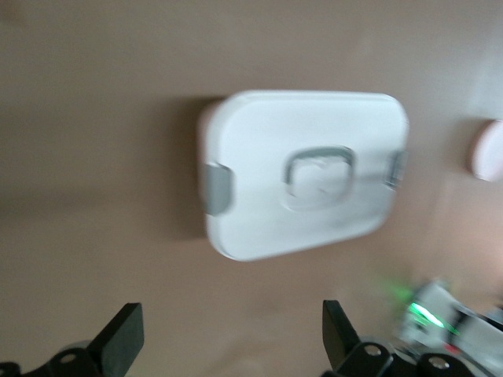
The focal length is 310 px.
[INFO] left or right from the jaws to the box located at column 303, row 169: right
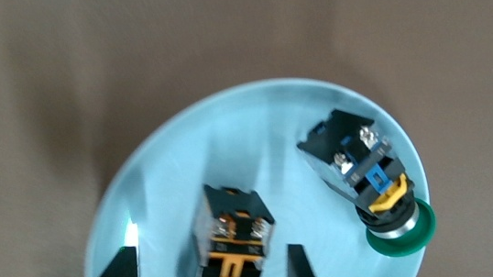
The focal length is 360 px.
[INFO] left or right from the jaws to the pale blue round plate located at column 169, row 177: left
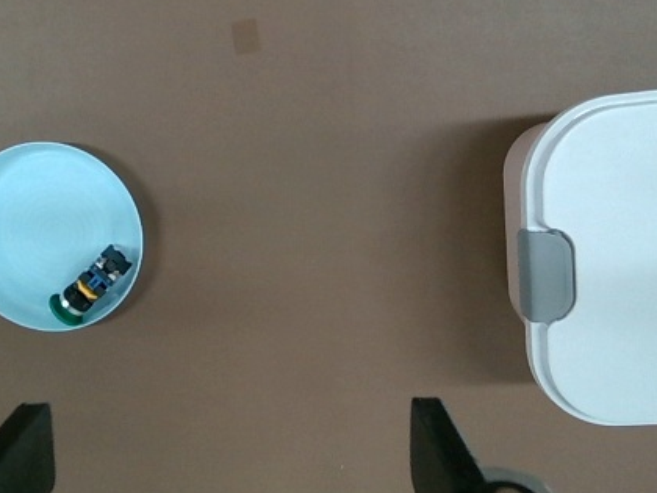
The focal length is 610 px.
[INFO] left or right from the jaws to the white lidded box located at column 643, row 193: right
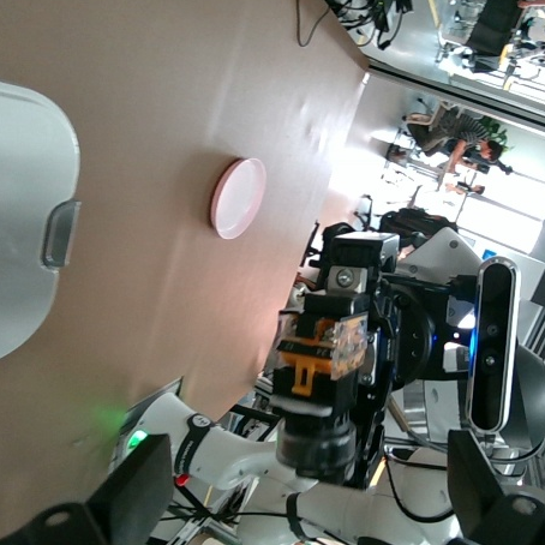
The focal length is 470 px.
[INFO] left or right from the jaws to the box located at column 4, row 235: left
